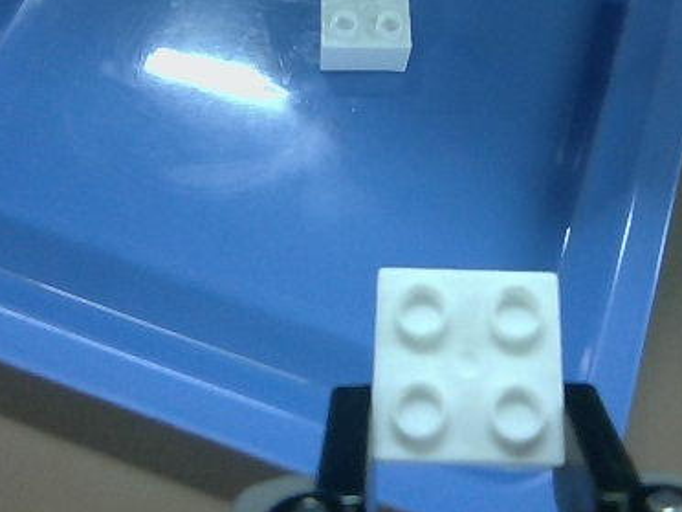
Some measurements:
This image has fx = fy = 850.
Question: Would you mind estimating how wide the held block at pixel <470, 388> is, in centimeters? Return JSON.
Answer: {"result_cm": 3.1}

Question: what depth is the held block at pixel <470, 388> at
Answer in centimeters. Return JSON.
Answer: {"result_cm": 14.1}

